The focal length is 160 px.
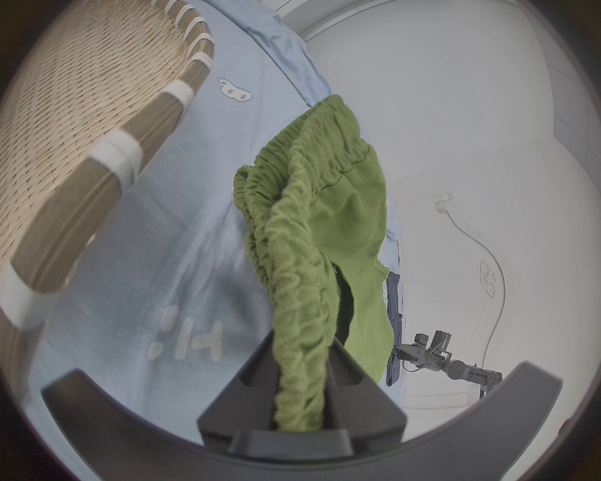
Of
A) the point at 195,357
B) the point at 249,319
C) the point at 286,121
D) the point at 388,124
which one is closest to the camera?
the point at 195,357

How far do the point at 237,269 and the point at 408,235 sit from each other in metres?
1.279

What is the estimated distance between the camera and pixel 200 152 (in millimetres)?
108

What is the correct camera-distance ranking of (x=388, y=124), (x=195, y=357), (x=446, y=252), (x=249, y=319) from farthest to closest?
(x=388, y=124) → (x=446, y=252) → (x=249, y=319) → (x=195, y=357)

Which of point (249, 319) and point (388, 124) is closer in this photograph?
point (249, 319)

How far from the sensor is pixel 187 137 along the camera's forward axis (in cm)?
10.0

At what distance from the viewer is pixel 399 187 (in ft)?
4.669

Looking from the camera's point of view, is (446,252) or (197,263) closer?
(197,263)

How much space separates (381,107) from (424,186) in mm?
776

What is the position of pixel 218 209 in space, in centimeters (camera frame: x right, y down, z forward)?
(-6.2, -2.4, 11.4)

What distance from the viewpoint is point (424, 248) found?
37.04 inches

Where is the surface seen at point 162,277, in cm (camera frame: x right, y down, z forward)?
(-7.9, 2.1, 7.4)

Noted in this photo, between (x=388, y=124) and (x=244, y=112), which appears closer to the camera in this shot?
(x=244, y=112)

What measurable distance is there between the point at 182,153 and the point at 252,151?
78 mm

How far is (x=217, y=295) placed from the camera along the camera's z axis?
0.100 metres

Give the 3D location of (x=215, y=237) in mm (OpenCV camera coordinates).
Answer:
(-61, -2, 108)

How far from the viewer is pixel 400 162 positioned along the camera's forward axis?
1359 mm

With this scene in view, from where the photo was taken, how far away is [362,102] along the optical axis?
3.350 feet

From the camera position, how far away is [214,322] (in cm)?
9.3

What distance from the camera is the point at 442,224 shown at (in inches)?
36.49

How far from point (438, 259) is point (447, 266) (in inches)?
3.07

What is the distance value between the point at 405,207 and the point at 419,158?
593 mm

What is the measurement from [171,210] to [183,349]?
0.086 m
